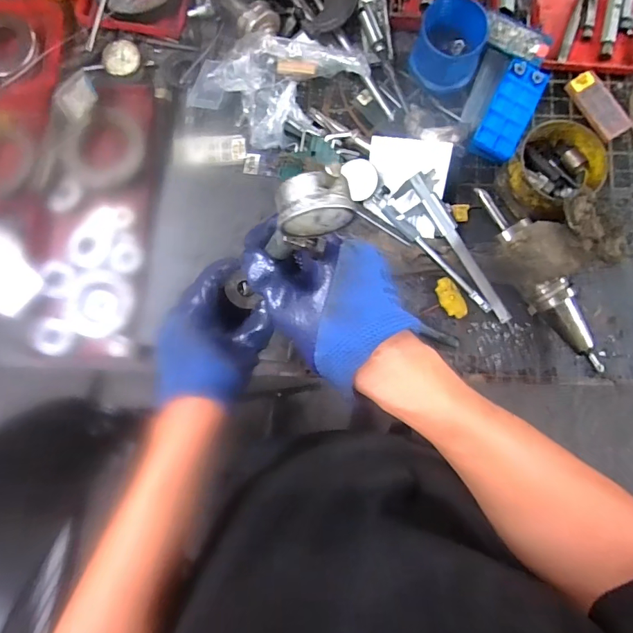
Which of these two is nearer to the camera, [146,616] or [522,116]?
[146,616]

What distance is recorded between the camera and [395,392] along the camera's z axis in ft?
0.885

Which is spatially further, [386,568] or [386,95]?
[386,95]

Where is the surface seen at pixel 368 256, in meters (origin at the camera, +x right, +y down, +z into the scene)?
(0.033, -0.039, 0.274)

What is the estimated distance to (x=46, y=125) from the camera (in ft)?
1.906

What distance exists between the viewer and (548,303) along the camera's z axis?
518 mm

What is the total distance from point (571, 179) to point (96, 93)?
2.142 ft

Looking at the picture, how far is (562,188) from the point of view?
0.566 metres

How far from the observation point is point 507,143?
0.564 m

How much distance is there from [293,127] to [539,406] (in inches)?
43.18

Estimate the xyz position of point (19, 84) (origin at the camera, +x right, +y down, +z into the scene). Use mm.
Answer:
(-421, -328, 601)

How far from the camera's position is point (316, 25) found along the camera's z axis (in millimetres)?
579

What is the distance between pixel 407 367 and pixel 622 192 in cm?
51.3

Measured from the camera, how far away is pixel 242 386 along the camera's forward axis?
0.379 metres

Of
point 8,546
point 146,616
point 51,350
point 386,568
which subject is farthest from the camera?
point 51,350

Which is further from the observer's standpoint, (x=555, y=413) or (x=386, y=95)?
(x=555, y=413)

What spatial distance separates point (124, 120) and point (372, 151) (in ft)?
1.142

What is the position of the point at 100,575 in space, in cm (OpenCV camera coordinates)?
(-16.5, 19.8, 32.5)

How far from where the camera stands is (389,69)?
575 mm

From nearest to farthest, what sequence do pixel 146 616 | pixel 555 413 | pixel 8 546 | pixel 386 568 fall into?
pixel 386 568, pixel 146 616, pixel 8 546, pixel 555 413

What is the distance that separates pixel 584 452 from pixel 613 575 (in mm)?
1134

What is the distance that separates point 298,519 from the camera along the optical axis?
32.6cm

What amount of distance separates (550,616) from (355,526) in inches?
4.88
